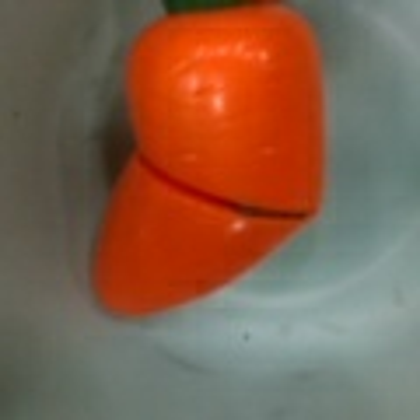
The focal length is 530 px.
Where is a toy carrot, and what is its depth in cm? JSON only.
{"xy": [225, 99], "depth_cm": 8.6}
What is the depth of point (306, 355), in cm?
13.6
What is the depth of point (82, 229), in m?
0.117
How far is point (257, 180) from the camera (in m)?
0.092
